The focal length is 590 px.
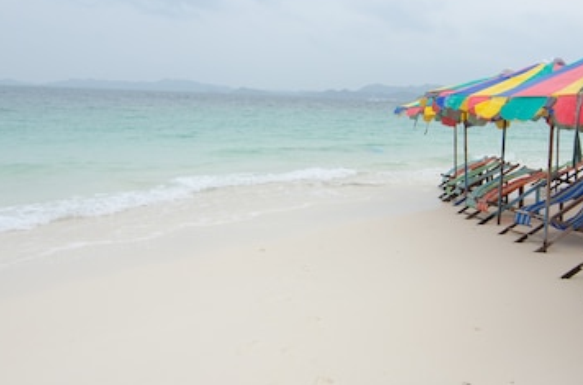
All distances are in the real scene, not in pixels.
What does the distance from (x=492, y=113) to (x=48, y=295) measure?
4.42 metres

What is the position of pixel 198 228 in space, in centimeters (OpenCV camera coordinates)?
(-128, 52, 855)

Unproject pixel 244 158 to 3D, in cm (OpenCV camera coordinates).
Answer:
(-151, -115, 2027)

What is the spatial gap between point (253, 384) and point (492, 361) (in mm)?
1447

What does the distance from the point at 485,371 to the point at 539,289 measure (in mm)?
1695

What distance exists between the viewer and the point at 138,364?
385 centimetres

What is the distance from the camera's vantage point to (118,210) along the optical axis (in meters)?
10.4

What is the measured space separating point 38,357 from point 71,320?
0.71m

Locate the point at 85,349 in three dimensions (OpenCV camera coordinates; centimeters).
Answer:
(-138, 107, 418)

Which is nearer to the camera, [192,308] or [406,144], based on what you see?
[192,308]

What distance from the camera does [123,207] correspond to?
424 inches

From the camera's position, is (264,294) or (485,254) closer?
(264,294)

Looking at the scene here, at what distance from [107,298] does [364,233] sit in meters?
3.31

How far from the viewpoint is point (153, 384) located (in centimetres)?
355

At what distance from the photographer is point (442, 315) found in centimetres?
426

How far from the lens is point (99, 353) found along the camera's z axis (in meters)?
4.10

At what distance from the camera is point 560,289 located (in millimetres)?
4667

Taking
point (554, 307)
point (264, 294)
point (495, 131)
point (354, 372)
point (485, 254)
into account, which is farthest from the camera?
point (495, 131)

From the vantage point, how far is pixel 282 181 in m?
14.7

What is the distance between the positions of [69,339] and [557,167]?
7.89 metres

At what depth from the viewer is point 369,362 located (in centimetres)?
357

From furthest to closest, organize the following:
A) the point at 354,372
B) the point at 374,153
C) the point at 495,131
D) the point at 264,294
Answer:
the point at 495,131, the point at 374,153, the point at 264,294, the point at 354,372
